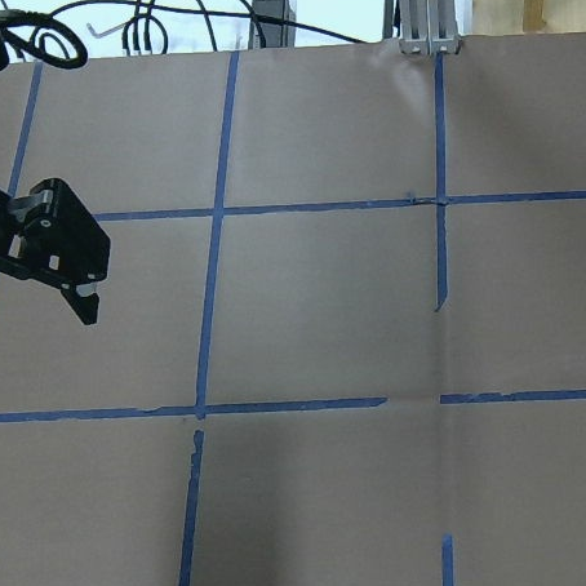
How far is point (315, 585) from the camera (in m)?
0.813
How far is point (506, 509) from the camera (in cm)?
83.4
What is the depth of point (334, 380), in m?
0.901
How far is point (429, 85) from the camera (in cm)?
104.4
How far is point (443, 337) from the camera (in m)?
0.911
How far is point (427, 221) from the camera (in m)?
0.974
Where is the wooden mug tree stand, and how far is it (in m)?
(536, 3), 1.141 m
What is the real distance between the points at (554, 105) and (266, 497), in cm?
55.4
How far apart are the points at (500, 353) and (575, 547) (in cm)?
21.0
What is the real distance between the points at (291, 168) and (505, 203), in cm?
24.4
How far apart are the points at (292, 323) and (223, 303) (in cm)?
7.8
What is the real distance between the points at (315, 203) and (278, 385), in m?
0.223
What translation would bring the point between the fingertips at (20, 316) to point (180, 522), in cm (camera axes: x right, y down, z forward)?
2.4, 16.3, 28.0
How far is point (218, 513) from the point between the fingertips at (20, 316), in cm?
32.6
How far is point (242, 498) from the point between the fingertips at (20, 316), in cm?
33.2
